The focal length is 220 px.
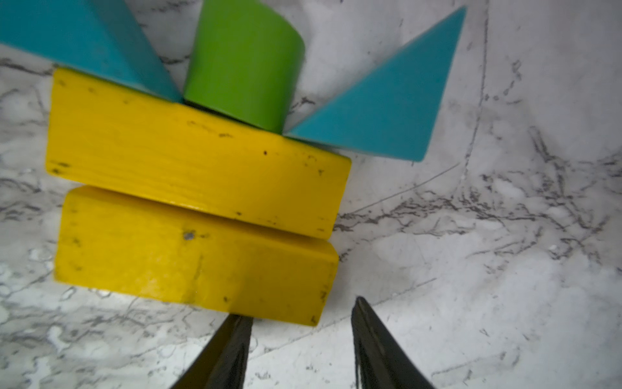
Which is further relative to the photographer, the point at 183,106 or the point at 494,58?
the point at 494,58

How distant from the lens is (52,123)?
0.061 metres

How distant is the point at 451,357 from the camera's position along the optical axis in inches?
4.80

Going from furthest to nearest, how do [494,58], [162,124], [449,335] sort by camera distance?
[449,335]
[494,58]
[162,124]

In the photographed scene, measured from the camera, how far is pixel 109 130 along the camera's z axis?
63 mm

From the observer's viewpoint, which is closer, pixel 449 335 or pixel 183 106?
pixel 183 106

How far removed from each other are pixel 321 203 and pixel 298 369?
8.4cm

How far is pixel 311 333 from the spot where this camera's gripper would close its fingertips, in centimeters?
1.7

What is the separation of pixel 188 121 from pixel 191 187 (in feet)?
0.061

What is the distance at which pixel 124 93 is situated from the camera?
62 millimetres

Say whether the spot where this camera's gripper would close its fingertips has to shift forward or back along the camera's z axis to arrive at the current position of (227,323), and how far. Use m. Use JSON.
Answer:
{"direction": "back", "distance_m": 0.018}

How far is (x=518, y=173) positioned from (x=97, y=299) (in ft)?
0.633

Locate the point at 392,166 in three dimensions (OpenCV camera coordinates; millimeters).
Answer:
(39, -10, 95)

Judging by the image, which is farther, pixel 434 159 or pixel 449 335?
pixel 449 335

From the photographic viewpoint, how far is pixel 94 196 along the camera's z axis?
65 millimetres

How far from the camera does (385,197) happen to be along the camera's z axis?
0.097m

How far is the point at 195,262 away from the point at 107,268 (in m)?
0.026

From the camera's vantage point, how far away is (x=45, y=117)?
0.072 metres

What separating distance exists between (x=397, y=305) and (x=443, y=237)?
39mm

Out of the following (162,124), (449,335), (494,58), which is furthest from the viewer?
(449,335)

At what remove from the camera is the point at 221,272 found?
73mm

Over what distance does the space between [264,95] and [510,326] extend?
0.174 meters

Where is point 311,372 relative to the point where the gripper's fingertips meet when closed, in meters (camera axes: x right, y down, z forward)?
(0.003, 0.035, 0.014)

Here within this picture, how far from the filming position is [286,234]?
80 mm

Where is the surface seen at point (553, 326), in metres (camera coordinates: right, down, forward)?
(0.149, 0.076, 0.130)

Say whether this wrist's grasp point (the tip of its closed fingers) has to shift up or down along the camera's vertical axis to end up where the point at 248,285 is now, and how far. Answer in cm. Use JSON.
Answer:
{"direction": "up", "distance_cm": 2.0}

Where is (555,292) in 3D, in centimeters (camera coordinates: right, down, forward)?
(14.5, 5.5, 12.5)
